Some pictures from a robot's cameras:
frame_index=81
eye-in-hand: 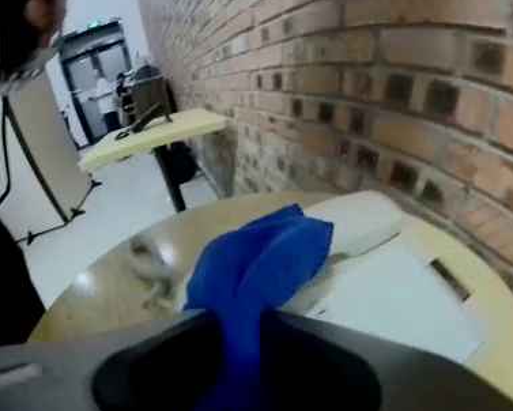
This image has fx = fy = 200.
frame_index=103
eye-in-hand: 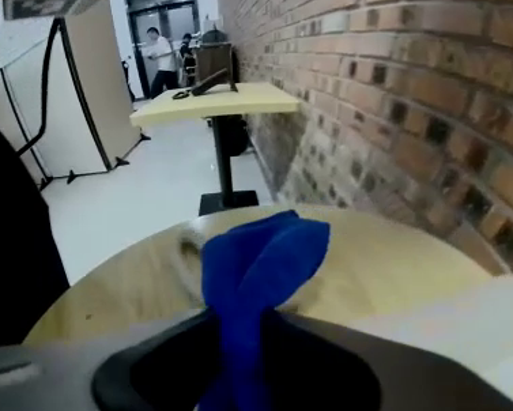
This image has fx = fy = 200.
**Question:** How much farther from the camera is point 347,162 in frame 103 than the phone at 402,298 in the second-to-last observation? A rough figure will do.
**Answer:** 439 mm.

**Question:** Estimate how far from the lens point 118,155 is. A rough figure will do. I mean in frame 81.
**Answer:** 662 mm.

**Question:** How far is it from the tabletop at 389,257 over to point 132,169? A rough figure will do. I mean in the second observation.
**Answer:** 2230 mm.

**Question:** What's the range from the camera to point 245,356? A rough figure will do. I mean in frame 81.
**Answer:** 90 mm.

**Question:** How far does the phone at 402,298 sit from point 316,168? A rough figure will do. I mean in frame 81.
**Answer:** 402 mm.

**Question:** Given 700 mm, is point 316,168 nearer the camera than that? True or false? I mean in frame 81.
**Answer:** True.

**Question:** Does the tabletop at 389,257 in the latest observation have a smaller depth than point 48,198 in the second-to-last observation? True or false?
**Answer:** True.

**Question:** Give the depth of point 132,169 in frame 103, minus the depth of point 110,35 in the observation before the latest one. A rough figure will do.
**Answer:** -1483 mm.

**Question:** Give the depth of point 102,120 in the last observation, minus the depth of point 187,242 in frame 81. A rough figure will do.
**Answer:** 1426 mm.

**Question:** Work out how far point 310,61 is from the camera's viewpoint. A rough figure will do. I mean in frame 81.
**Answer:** 369 mm.

